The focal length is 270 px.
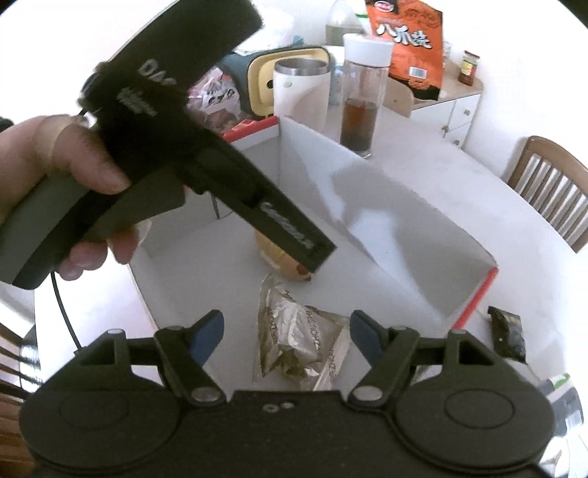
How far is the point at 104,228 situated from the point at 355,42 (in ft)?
1.135

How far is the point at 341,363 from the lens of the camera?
224 mm

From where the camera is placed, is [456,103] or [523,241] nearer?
[523,241]

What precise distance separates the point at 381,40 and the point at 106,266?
1.541ft

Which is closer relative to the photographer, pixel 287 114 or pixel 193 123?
pixel 193 123

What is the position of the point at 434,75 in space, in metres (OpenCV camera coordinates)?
(0.330, -0.401, 0.461)

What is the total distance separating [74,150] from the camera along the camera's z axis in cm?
7.9

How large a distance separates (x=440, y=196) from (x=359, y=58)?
0.770 feet

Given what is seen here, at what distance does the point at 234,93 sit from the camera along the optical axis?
396mm

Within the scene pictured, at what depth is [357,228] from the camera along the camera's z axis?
0.958 ft

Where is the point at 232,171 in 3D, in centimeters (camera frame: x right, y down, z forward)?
(-2.3, -3.2, 10.6)

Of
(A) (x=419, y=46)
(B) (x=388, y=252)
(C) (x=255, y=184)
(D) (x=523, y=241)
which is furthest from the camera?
(A) (x=419, y=46)

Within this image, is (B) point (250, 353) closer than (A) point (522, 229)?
Yes

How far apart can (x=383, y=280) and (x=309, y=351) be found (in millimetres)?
129

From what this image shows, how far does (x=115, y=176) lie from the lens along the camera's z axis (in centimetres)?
9.1

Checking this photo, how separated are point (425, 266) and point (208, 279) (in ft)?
0.727

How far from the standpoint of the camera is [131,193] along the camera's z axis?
112 mm

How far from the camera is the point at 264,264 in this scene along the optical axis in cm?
29.8

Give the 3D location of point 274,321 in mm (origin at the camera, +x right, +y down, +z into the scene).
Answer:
(-12, 56, 215)

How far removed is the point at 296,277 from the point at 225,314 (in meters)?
0.080

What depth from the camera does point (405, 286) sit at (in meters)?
0.272

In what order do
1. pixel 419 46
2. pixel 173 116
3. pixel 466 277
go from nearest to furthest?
pixel 173 116
pixel 466 277
pixel 419 46

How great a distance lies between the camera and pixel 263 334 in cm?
20.9
